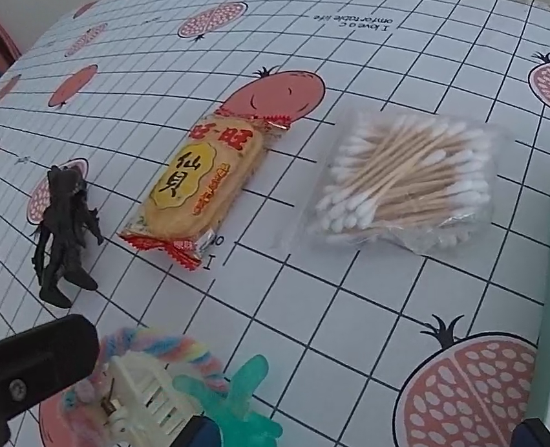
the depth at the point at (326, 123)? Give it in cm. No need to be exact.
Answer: ~22 cm
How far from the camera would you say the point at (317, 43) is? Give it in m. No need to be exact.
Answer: ~0.28 m
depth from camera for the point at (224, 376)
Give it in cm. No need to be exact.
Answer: ~16 cm
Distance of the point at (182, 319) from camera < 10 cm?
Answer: nope
